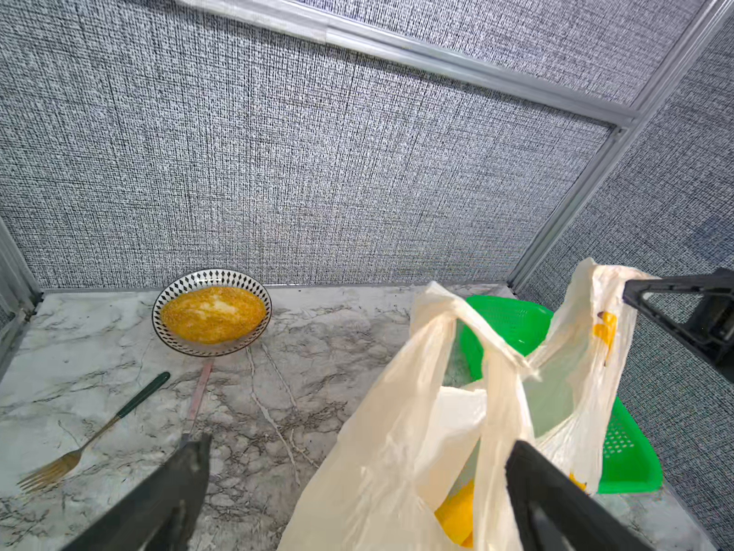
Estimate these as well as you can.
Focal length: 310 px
How far is the surface at (x=42, y=125) from where the picture was taken?
1) 0.05m 2) 0.41m 3) 0.09m 4) 0.20m

2) 0.41m

Give me the depth of the surface at (x=657, y=531).
1) 0.55m 2) 2.26m 3) 4.56m 4) 1.12m

1) 0.55m

Along the viewing direction, how far away is the surface at (x=308, y=83)?
1) 0.49m 2) 0.34m

1) 0.49m

